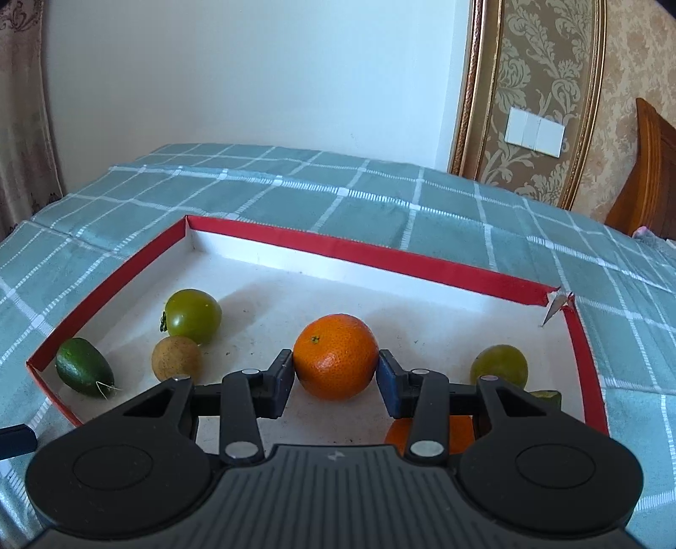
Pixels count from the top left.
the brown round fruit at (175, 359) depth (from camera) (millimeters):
143
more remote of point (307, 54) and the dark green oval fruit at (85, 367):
point (307, 54)
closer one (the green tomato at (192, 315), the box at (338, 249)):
green tomato
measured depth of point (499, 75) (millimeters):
514
